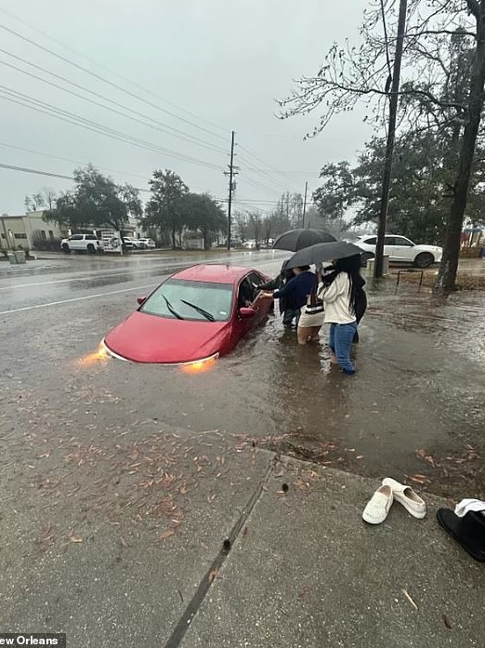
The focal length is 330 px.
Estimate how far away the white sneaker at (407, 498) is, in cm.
210.9
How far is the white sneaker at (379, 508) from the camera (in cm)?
206.2
